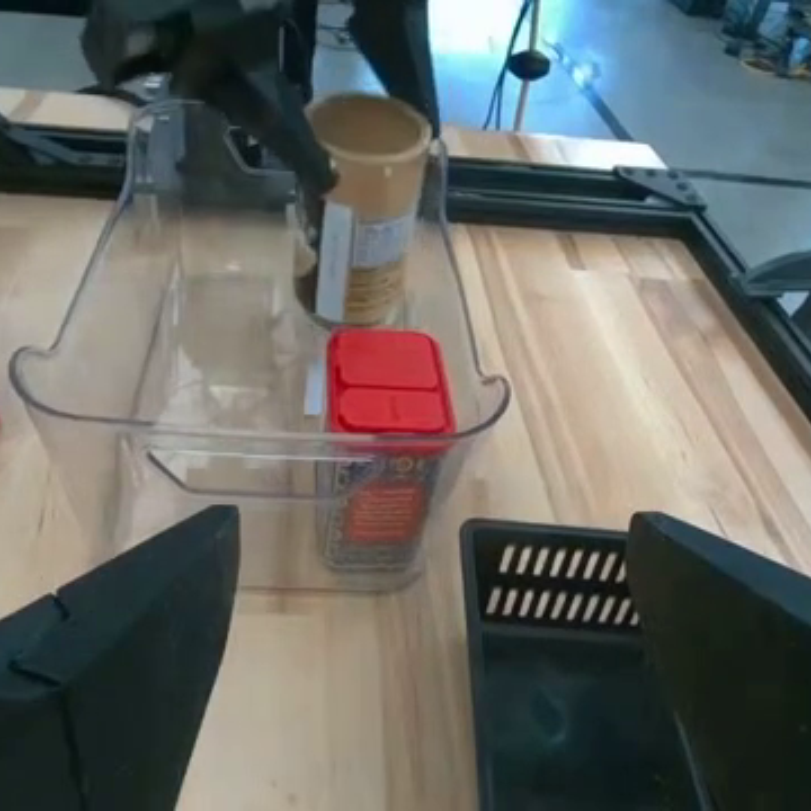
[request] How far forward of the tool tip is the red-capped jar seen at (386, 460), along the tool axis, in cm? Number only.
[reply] 13.0
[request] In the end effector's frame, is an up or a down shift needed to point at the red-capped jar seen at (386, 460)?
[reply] down
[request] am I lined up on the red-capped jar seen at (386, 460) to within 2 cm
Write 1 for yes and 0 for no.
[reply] 0
